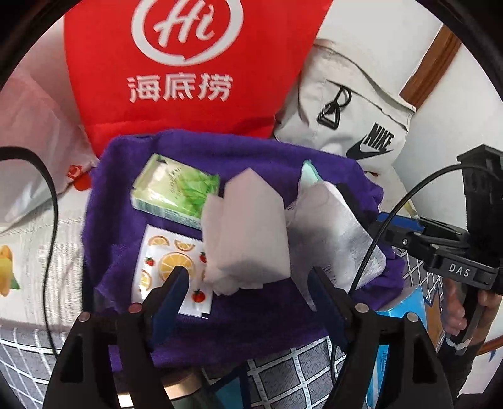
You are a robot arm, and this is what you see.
Suppose a coordinate system puts the matt white sponge block located at 254,240 at a lower x than the green tissue pack. Toward which image side, left or right, does x increase?
Answer:
left
With zero at the image's left edge, would a horizontal ruler reading at the green tissue pack exceed one at the matt white sponge block located at 254,240?
Answer:
no
